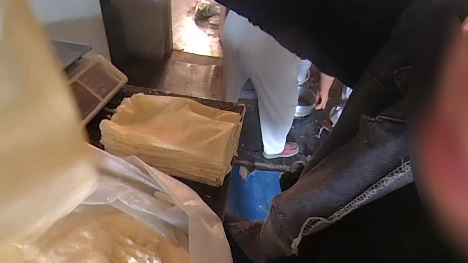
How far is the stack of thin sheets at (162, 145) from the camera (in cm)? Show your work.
Opposite edges: (101, 120), (232, 158)
True span: about 31.5 cm
Span in pixels = sqrt((232 - 101)^2 + (158 - 120)^2) = 136 px
Focal length: about 270 px
Depth = focal length * true span / span in pixels = 270 * 31.5 / 136 = 62.5 cm
